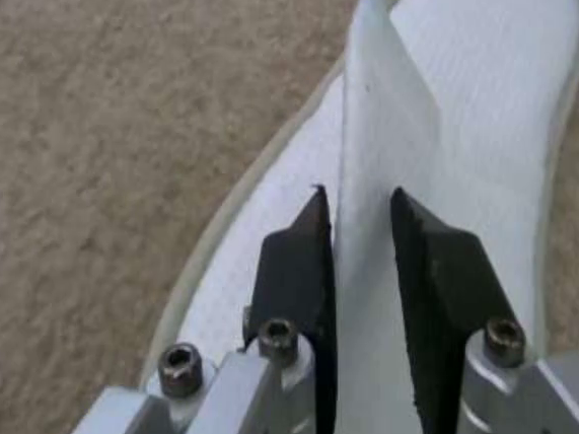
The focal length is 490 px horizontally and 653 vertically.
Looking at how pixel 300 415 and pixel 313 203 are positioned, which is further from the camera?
pixel 313 203

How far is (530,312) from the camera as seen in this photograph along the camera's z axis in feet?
0.551

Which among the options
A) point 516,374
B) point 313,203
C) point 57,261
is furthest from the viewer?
point 57,261

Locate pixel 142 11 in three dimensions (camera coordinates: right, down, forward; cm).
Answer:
(-6.0, -6.4, 20.9)

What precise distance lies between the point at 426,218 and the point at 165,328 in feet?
0.278

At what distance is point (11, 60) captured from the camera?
0.190 metres

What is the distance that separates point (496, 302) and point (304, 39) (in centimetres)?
15.0

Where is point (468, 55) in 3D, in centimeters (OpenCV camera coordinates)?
(7.5, -5.1, 20.3)

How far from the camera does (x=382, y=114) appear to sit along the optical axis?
0.513ft

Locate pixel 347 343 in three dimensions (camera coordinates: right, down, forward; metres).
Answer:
(0.016, 0.025, 0.129)

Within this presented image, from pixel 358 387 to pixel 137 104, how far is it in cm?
11.7

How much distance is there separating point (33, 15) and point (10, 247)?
7.8 cm

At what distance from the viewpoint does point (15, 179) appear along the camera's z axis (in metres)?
0.170

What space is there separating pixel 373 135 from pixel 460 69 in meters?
0.071

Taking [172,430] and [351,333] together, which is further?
[351,333]

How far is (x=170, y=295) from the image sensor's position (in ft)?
0.535

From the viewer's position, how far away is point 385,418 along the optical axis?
132 mm

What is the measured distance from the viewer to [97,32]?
201 millimetres

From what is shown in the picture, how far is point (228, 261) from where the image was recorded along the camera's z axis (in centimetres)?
15.7

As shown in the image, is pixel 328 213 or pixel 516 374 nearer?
pixel 516 374

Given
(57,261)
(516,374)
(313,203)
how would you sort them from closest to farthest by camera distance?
(516,374), (313,203), (57,261)

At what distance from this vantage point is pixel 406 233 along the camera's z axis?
0.120 metres

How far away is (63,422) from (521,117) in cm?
18.4
